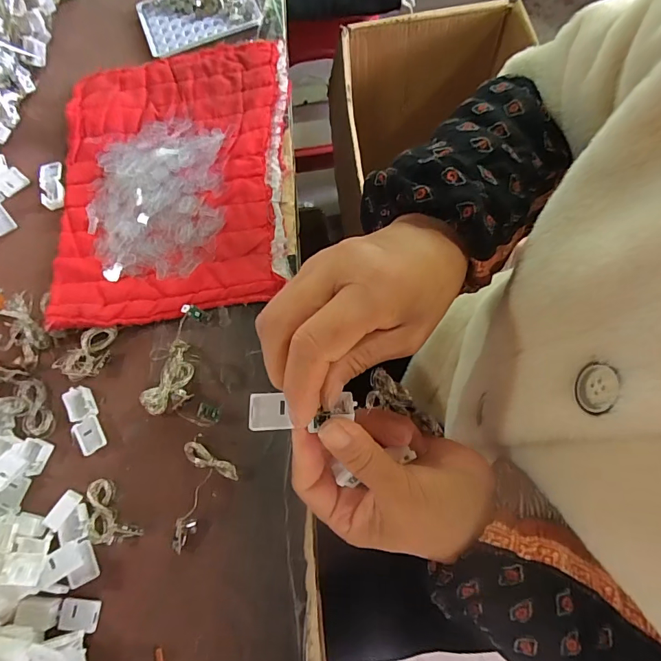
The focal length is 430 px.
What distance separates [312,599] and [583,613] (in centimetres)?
17.1

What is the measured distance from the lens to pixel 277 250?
1.259ft

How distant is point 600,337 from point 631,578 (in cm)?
11.0

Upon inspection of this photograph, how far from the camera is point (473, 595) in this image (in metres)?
0.22

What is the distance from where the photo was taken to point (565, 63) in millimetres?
282

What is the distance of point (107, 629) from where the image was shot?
30.4 centimetres

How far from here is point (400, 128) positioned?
0.95 meters

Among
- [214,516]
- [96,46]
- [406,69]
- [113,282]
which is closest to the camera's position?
[214,516]

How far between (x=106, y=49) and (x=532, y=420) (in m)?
0.58

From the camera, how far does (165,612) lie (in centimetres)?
30.0

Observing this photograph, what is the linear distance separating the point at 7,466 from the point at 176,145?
319mm

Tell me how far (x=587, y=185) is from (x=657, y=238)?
63 millimetres

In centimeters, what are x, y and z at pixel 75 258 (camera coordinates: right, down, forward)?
(-23.8, -6.7, 39.7)

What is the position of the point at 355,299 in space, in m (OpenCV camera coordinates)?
(0.011, -0.013, 0.187)

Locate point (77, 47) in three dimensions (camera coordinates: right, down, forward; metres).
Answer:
(-0.292, -0.328, 0.492)

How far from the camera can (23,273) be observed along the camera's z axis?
40.1 centimetres

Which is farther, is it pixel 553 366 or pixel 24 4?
pixel 24 4

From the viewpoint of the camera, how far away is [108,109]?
44.0cm

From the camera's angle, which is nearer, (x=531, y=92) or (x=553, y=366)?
(x=553, y=366)

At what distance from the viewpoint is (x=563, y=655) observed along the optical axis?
0.22 metres

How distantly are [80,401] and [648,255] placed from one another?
0.39 meters

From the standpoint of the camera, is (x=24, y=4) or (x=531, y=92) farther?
(x=24, y=4)

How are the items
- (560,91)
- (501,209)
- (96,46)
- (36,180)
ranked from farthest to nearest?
(96,46) → (36,180) → (560,91) → (501,209)
